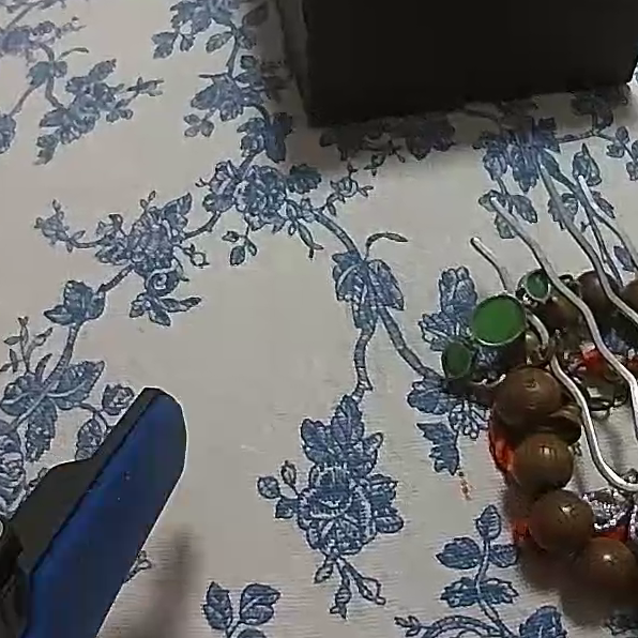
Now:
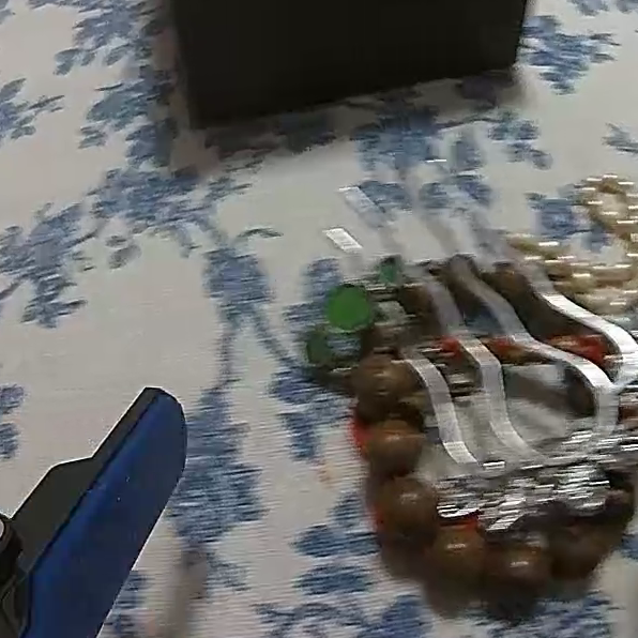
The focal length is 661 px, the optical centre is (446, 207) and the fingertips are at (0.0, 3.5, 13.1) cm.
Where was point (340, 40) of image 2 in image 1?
[470, 46]
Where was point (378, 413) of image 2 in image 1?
[527, 427]
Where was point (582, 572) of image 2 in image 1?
out of view
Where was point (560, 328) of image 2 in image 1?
out of view
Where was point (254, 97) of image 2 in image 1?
[371, 97]
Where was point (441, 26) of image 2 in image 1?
[568, 40]
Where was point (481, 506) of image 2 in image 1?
[624, 519]
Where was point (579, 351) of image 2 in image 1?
out of view
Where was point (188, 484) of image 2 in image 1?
[323, 495]
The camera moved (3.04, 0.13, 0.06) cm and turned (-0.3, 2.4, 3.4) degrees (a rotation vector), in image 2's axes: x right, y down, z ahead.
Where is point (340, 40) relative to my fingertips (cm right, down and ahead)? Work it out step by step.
Match in image 1: (470, 46)
Lens distortion: small
With the camera's turn undone = (470, 46) rotated by (0.3, -2.4, -3.4) degrees = (433, 42)
Parallax in x = 433 - 340 = 93 px
Pixels from centre = 433 - 446 = -13 px
Depth = (focal length * move right - pixels from centre * move ahead) / parallax = (661 * 3.04 - (-13) * 0.06) / 93 = (2009.44 - (-0.78)) / 93 = 2010.22 / 93 = 21.6 cm
Right of the camera: about -3.5 cm
Down from the camera: about -5.7 cm
From the fingertips = (right, down, depth) - fingertips = (-3.5, -5.7, 21.6) - (0.0, 3.5, 13.1) = (-3.5, -9.2, 8.5) cm
Between the fingers? no
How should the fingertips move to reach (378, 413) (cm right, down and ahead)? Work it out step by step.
Match in image 1: (527, 427)
Lens distortion: small
With the camera's turn undone = (527, 427) rotated by (0.3, -2.4, -3.4) degrees = (512, 418)
Parallax in x = 512 - 378 = 134 px
Pixels from centre = 512 - 446 = 66 px
Depth = (focal length * move right - pixels from centre * move ahead) / parallax = (661 * 3.04 - 66 * 0.06) / 134 = (2009.44 - 3.96) / 134 = 2005.48 / 134 = 15.0 cm
Right of the camera: about -1.6 cm
Down from the camera: about 4.9 cm
From the fingertips = (right, down, depth) - fingertips = (-1.6, 4.9, 15.0) - (0.0, 3.5, 13.1) = (-1.6, 1.4, 1.9) cm
Between the fingers? no
